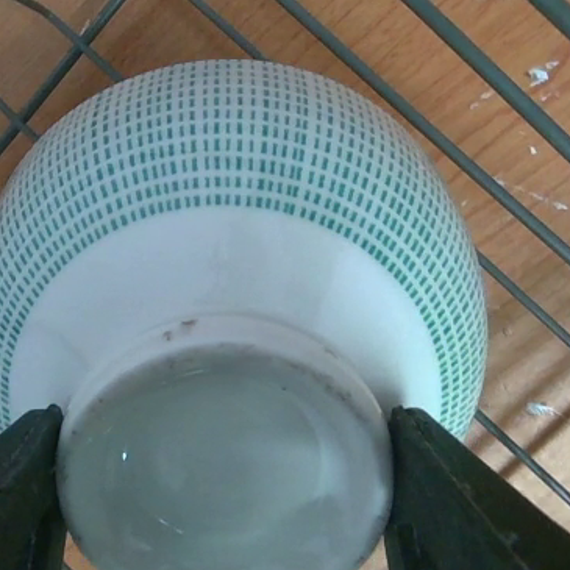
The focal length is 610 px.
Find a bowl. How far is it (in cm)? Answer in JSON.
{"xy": [231, 206], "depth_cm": 9.0}
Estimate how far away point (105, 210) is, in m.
0.094
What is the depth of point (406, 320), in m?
0.096
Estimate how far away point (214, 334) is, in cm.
8.0
